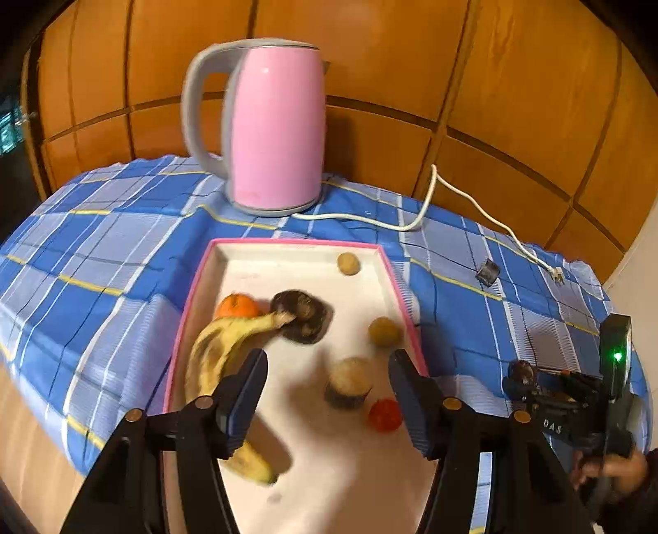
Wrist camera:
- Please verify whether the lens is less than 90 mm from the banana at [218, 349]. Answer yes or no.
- no
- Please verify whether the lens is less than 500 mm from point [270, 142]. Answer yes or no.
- yes
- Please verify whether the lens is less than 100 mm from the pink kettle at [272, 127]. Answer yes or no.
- no
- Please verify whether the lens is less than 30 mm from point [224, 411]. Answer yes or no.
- no
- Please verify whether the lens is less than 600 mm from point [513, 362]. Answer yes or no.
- yes
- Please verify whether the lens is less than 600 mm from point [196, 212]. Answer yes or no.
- yes
